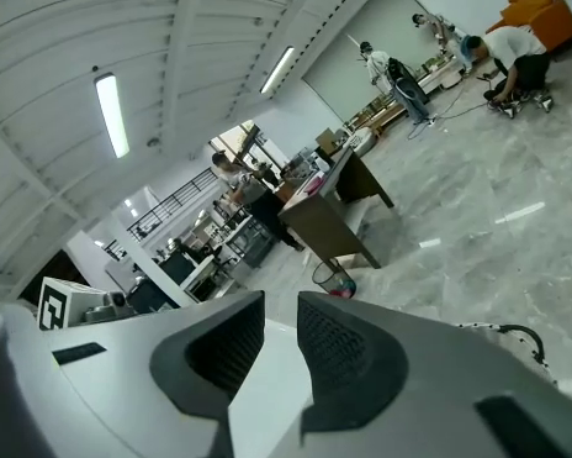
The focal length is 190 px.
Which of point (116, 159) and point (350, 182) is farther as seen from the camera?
point (116, 159)

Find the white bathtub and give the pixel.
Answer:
(263, 373)

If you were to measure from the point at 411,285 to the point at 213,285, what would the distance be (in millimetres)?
3121

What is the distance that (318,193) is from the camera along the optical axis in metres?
1.128

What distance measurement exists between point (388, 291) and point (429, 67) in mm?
4788

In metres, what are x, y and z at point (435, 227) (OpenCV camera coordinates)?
(1.043, 0.024, 1.105)

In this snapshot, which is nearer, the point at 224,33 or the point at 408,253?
the point at 408,253

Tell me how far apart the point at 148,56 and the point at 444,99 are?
451.7 cm

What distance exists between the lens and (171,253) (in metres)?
3.016

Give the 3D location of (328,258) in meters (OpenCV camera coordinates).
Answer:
(0.352, 0.251, 1.540)

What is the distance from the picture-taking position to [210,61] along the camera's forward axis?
1.869 metres

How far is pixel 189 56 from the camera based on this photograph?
5.043 feet

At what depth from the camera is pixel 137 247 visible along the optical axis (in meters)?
2.518

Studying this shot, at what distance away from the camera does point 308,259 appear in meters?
2.265

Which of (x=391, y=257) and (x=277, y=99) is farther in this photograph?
(x=277, y=99)

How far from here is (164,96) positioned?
1817 mm

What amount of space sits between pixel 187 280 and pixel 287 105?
4616 mm

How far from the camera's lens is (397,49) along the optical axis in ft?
8.212
